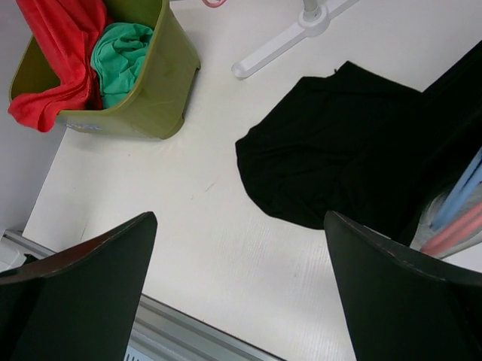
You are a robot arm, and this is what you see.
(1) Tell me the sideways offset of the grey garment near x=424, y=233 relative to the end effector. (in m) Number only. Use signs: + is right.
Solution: +0.238
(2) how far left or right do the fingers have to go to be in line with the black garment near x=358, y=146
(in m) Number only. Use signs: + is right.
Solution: +0.194
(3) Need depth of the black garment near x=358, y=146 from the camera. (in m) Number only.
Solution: 0.484
